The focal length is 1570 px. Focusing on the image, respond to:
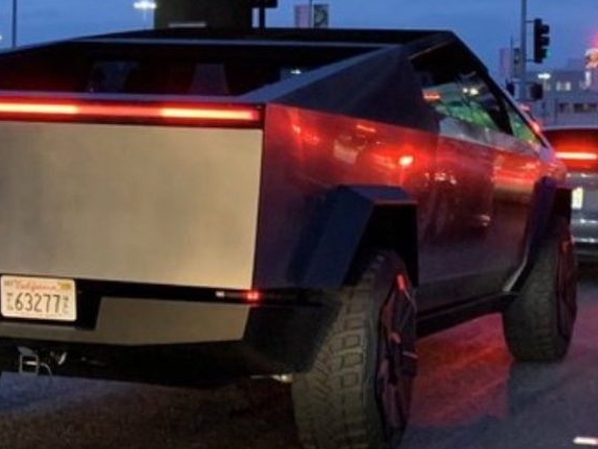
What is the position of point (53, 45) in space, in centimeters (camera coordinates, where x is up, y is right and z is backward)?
(90, -123, -786)

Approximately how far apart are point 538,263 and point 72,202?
437cm

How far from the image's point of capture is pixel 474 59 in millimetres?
8479

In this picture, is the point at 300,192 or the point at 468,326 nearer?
the point at 300,192

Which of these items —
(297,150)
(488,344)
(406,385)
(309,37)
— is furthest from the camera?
(488,344)

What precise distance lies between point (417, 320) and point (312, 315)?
4.48 ft

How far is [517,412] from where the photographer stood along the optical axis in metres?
8.08

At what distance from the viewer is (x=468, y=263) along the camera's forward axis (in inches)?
316

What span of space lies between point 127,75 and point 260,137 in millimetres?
2653

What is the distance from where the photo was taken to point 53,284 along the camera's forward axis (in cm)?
580

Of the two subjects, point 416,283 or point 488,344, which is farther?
point 488,344

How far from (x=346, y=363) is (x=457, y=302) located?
1.88 metres

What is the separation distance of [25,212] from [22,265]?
0.20 meters

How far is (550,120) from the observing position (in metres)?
72.2

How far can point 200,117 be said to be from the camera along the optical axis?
18.0 ft

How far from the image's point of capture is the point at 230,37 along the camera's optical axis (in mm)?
8114

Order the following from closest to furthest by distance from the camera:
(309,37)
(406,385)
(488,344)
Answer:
(406,385)
(309,37)
(488,344)

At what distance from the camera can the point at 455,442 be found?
7315mm

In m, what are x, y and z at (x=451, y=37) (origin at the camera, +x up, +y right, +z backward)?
(0.97, 0.79, -8.17)

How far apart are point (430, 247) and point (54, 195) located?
2240mm

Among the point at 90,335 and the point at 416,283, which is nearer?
the point at 90,335

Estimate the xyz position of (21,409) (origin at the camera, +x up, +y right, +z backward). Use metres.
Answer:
(-0.93, -1.39, -7.84)

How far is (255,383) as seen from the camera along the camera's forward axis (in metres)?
8.63
